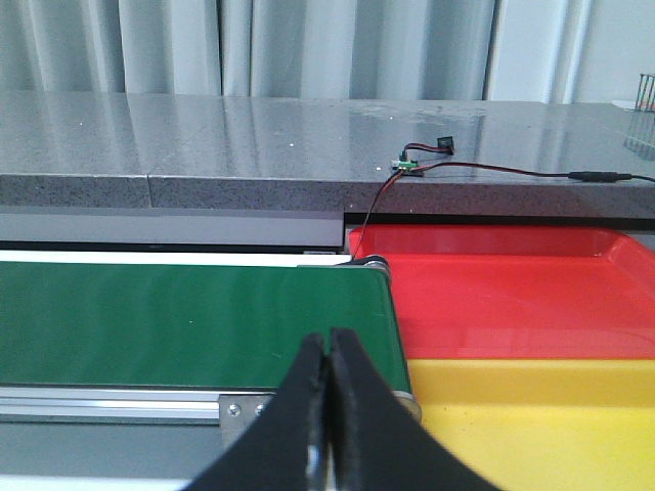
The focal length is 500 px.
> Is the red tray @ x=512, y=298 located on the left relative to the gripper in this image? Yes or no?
no
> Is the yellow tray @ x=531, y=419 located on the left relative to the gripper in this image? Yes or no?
no
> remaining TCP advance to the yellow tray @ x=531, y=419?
Still 192 mm.
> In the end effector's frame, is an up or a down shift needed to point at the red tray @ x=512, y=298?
The gripper should go down.
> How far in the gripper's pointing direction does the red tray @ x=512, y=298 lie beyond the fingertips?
That'd be 365 mm.
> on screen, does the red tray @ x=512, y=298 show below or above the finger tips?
In the picture, the red tray @ x=512, y=298 is above the finger tips.
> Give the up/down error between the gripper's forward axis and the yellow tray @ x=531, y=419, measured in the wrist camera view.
Go 177 mm down.
